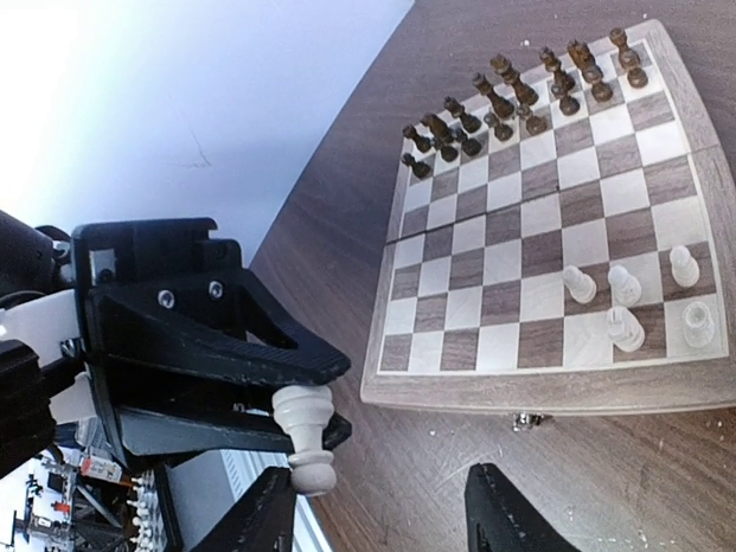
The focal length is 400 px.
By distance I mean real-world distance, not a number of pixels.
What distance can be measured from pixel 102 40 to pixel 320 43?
15.37 inches

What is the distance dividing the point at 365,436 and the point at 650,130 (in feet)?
1.071

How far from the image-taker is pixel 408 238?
1.158ft

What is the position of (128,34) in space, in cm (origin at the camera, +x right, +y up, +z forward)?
(-39.6, 39.4, 49.7)

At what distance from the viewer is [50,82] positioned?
1.520ft

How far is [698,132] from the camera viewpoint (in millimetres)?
176

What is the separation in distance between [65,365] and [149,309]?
0.047m

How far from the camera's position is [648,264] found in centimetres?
18.5

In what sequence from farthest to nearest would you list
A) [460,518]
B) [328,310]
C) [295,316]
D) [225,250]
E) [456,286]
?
[295,316] > [328,310] > [456,286] > [460,518] > [225,250]

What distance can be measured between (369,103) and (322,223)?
8.33 inches

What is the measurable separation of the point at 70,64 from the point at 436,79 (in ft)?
1.918

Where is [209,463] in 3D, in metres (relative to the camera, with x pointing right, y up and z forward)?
(-0.248, -0.293, 0.549)

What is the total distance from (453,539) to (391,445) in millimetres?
97

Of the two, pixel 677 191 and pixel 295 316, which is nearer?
pixel 677 191

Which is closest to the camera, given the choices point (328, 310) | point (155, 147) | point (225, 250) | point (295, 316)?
point (225, 250)

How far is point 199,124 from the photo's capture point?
618mm

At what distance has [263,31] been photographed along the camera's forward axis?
23.60 inches

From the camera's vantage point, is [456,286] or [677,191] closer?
[677,191]

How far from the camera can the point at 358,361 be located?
38.1 centimetres

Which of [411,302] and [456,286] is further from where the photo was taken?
[411,302]

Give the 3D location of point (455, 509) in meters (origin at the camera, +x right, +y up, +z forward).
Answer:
(0.060, -0.163, 0.243)

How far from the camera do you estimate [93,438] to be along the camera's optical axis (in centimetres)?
79.6

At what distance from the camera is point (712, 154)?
6.54 inches
